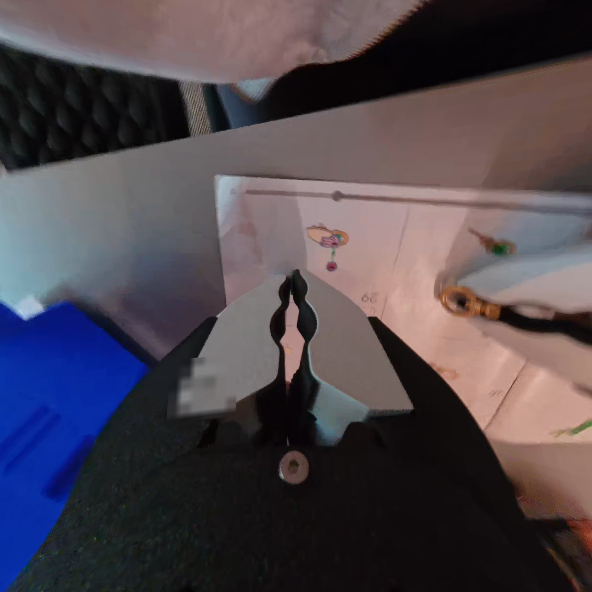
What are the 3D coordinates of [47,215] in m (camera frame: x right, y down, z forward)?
(-0.130, -0.042, 0.130)

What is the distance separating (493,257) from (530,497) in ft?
0.831

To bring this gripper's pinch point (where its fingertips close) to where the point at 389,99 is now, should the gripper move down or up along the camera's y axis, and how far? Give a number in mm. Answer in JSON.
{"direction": "up", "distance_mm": 70}

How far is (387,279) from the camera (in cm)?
13.8

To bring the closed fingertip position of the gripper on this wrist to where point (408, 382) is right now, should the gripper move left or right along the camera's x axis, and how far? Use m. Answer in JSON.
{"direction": "right", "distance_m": 0.033}

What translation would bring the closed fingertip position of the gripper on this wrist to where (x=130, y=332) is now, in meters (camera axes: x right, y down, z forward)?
(-0.107, 0.034, 0.019)

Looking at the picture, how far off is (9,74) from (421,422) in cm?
24.2

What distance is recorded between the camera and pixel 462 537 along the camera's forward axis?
0.041 metres

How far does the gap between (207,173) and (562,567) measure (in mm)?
408

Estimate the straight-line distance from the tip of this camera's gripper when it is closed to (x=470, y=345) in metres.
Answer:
0.118

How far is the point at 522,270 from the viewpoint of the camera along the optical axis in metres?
0.103

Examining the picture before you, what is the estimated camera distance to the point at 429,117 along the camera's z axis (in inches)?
4.09

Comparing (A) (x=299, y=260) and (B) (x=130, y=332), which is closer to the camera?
(A) (x=299, y=260)

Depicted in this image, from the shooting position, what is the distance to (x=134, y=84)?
0.424 feet

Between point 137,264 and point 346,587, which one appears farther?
point 137,264

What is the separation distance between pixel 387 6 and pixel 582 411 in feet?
0.863

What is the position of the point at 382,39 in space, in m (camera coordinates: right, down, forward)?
(0.035, -0.106, 0.102)

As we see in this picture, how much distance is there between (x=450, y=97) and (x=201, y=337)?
13.5 cm

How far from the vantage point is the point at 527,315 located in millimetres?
126

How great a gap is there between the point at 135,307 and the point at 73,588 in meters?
0.140

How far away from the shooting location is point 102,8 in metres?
0.038

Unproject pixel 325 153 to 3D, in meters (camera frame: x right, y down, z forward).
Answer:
(0.013, -0.064, 0.112)

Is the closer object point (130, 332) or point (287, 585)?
point (287, 585)

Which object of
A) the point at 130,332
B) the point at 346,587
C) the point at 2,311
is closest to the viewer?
the point at 346,587

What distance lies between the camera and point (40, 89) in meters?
0.132

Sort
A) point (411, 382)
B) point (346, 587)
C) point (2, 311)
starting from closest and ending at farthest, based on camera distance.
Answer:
point (346, 587) → point (411, 382) → point (2, 311)

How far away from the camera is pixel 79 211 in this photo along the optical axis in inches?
5.05
